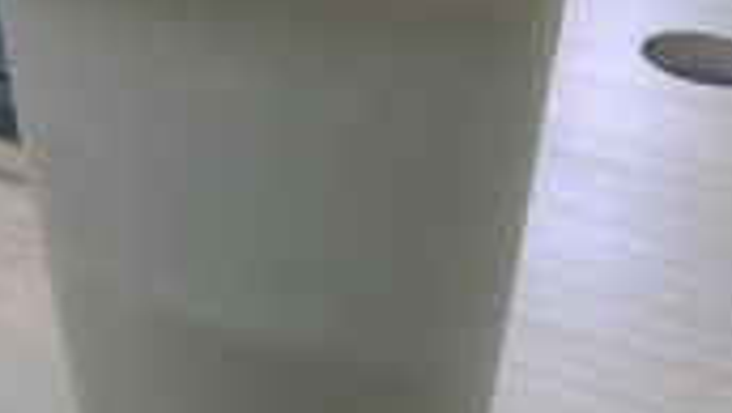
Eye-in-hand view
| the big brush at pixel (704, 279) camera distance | Not visible |
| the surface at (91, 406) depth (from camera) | 6 inches |
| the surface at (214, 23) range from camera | 4 inches |
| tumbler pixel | (287, 108) |
